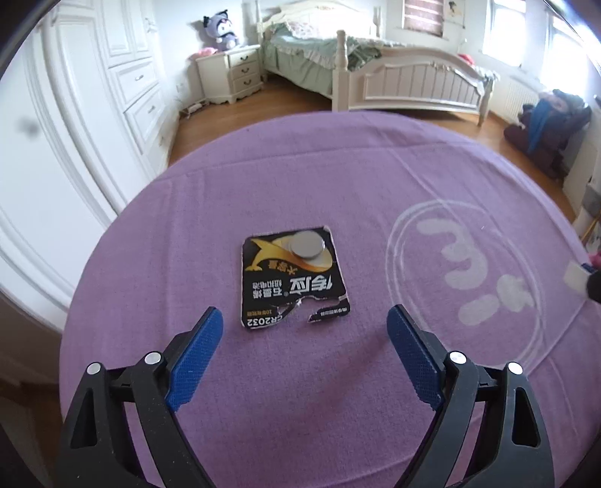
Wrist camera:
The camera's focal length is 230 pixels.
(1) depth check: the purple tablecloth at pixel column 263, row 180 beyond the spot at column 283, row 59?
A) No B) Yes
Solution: A
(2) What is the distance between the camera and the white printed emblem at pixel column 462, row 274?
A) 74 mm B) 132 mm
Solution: B
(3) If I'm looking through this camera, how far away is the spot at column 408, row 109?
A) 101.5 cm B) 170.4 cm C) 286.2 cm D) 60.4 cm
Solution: B
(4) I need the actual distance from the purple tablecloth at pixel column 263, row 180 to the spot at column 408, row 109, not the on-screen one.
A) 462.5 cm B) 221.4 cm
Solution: B
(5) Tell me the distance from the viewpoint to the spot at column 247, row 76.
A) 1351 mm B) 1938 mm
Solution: B
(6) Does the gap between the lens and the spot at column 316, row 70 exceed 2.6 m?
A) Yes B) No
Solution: B
